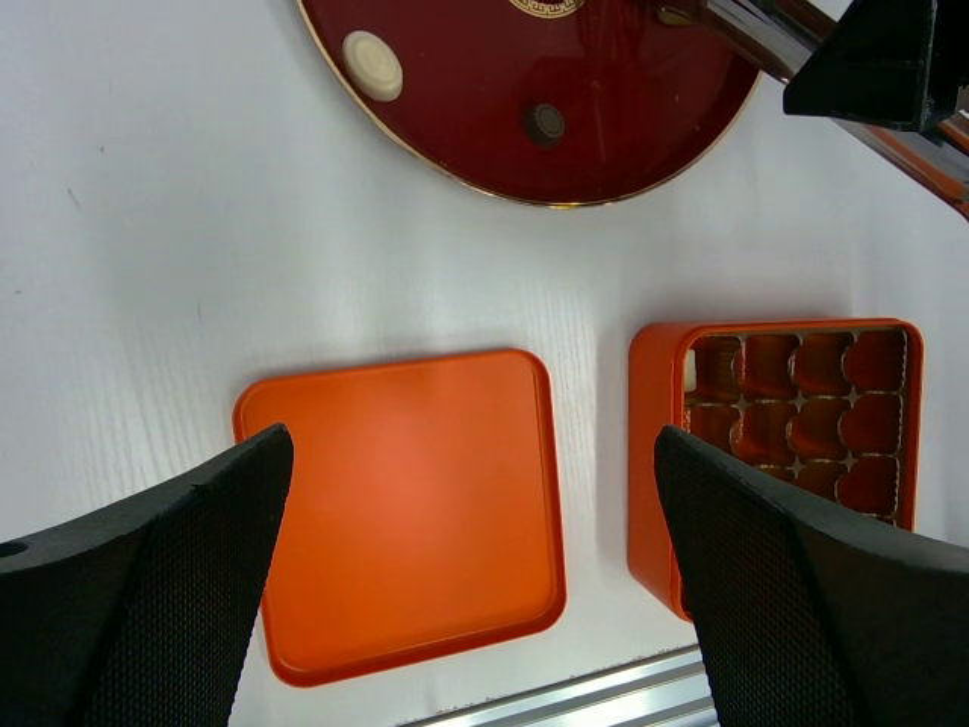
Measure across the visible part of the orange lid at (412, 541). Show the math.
Physical span: about 18.6 cm
Opposite edges: (385, 366), (430, 656)
Span in the image = sqrt((430 - 385)^2 + (656 - 366)^2) = 293 px
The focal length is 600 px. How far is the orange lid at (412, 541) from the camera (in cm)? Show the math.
Distance = focal length * physical span / span in the image = 600 * 18.6 / 293 = 38.1 cm
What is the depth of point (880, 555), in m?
0.070
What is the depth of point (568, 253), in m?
0.373
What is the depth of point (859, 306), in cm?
43.8
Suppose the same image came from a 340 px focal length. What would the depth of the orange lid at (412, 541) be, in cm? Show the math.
Distance = focal length * physical span / span in the image = 340 * 18.6 / 293 = 21.6 cm
